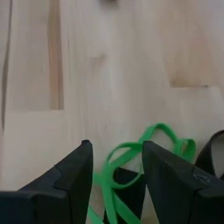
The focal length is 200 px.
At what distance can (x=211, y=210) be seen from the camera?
0.172 ft

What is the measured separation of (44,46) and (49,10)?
0.042 meters

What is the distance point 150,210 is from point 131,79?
0.097 meters

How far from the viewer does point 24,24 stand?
0.175 m

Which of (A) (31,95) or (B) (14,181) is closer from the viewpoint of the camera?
(B) (14,181)

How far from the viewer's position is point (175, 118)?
15.8cm

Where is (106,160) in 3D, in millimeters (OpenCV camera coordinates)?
(-4, 33, 138)

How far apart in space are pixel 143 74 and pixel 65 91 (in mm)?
66

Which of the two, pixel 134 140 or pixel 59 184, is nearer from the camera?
pixel 59 184

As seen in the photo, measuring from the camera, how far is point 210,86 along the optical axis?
17.4 centimetres

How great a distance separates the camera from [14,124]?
140 mm

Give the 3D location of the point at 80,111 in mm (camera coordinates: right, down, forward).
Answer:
(-24, -1, 151)

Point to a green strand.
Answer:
[114, 163]

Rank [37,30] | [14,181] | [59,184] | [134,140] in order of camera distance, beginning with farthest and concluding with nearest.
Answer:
1. [37,30]
2. [134,140]
3. [14,181]
4. [59,184]

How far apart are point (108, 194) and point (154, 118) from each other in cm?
6.8

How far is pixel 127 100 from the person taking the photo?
0.159 metres

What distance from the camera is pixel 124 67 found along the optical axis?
171 mm

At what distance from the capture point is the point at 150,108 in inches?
6.26
